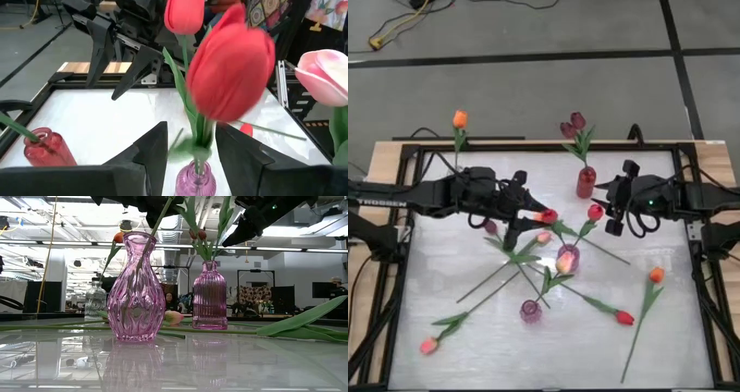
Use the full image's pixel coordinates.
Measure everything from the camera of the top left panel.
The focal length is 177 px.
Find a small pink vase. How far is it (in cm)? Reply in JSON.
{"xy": [196, 180], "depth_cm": 24.1}
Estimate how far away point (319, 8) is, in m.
1.956
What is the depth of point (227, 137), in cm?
8.6
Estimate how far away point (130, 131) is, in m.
0.440
